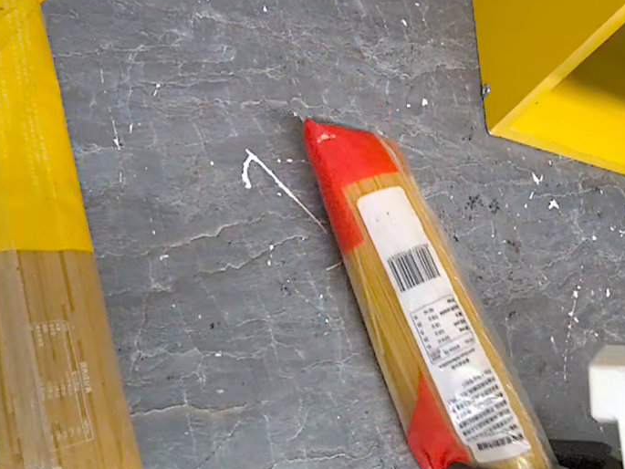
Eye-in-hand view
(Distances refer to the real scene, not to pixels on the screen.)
**Question:** need distance the spot at (89, 430) to the spot at (196, 85)
**Answer:** ~0.206 m

**Question:** Depth estimate for the spot at (89, 430), please.
**Answer:** Approximately 0.287 m.

**Question:** The spot at (597, 124) is how far from the camera?
**Answer:** Looks like 0.524 m.

**Question:** Depth to the spot at (310, 431), please.
**Answer:** Its depth is about 0.344 m.

**Question:** What's the camera depth reading for the spot at (196, 85)?
**Answer:** Around 0.401 m.

**Question:** How far into the scene is the spot at (516, 169), counting from the camera?
**Answer:** About 0.483 m.

**Question:** how far is it the spot at (214, 49) to the spot at (516, 169)
**Answer:** Estimated: 0.246 m.

**Question:** Find the distance between the spot at (530, 36) and the camera.
**Answer:** Its depth is about 0.448 m.

